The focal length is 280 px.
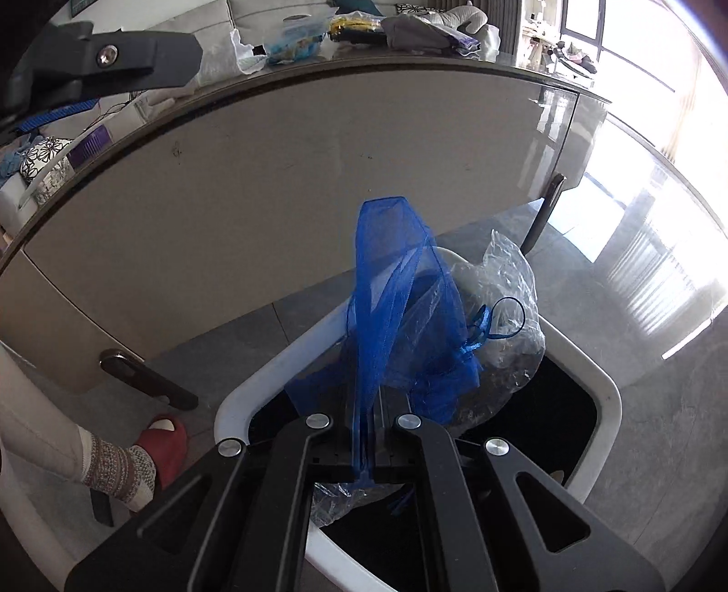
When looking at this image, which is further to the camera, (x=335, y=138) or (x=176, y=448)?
(x=176, y=448)

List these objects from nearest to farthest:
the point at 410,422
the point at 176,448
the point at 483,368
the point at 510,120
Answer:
the point at 410,422, the point at 483,368, the point at 510,120, the point at 176,448

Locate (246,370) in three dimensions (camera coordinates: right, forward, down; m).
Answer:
(-0.202, 0.446, 0.122)

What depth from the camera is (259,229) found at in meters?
0.237

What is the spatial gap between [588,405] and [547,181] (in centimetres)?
42.9

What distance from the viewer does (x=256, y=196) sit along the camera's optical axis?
0.210m

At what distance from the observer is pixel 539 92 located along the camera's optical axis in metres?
0.223

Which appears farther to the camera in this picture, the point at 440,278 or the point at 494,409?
the point at 494,409

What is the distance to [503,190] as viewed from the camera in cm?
36.2

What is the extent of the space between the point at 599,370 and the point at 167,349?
1.458ft

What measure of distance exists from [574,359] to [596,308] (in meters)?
0.534

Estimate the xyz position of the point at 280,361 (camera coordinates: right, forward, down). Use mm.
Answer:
(-50, 161, 37)

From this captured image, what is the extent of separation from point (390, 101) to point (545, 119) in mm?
259

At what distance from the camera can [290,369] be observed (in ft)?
0.527

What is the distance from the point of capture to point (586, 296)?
50.8 centimetres

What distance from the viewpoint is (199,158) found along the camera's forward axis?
15.7cm

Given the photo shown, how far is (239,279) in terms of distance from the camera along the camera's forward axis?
0.891ft

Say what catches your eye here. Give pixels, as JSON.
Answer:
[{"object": "white bin", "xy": [605, 387]}, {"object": "blue mesh bag", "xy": [386, 290]}]
